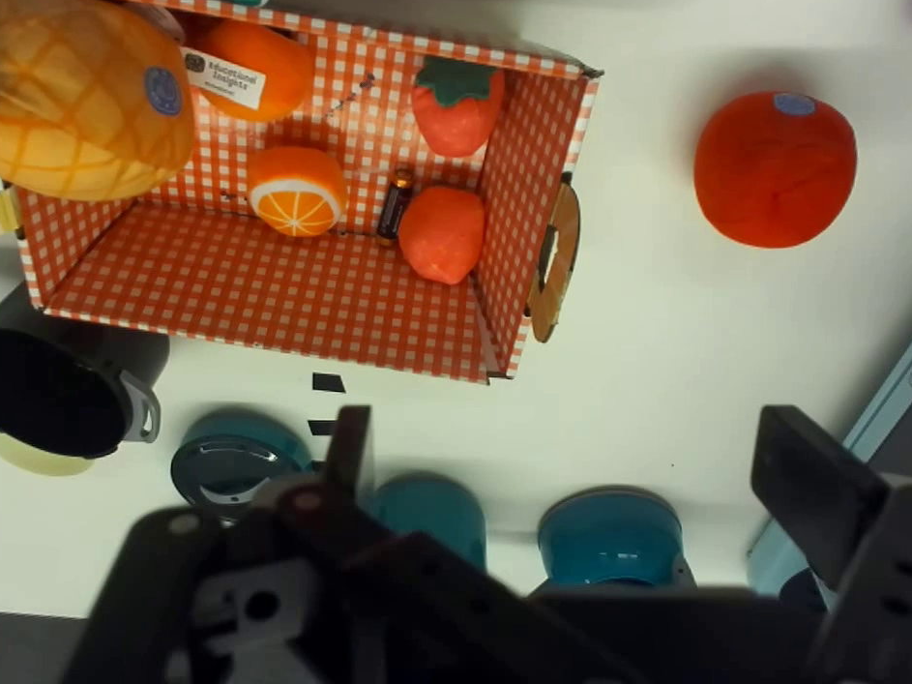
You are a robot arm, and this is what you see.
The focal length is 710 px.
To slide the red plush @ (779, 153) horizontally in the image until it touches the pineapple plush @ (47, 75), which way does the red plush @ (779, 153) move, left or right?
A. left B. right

A

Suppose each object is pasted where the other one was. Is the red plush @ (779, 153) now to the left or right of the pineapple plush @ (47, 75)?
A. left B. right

A

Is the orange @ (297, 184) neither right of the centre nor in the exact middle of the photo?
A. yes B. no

A

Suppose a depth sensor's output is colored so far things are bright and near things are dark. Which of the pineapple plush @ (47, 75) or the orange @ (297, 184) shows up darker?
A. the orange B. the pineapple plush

B

